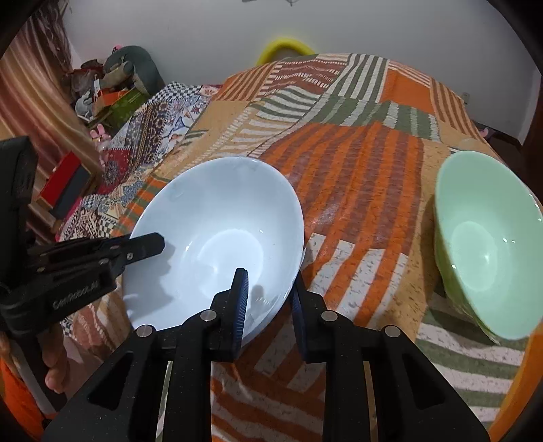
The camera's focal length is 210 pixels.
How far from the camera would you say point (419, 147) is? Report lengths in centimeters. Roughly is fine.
About 16 cm.
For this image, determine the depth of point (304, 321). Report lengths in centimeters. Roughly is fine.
About 8 cm.
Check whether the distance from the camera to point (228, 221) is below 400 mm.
Yep.
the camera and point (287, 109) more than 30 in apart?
Nope.
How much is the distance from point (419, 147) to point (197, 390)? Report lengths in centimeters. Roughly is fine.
About 24 cm.
